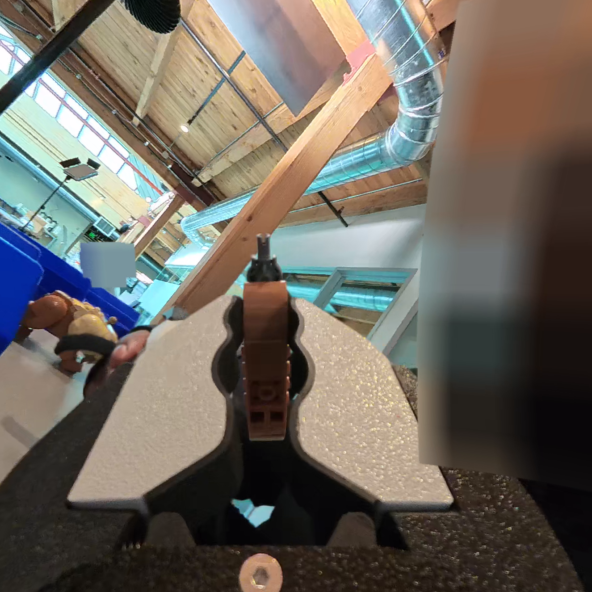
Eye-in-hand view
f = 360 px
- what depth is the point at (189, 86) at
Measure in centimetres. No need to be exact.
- 453cm or so.
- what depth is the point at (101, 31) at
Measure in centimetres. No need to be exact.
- 454cm or so.
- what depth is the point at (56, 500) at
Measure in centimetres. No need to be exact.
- 5cm or so.
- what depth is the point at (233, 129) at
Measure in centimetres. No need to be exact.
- 470cm or so.
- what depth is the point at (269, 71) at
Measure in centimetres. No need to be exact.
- 213cm or so.
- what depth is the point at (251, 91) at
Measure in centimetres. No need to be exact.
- 397cm or so.
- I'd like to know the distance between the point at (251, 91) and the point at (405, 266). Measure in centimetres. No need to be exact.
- Roughly 251cm.
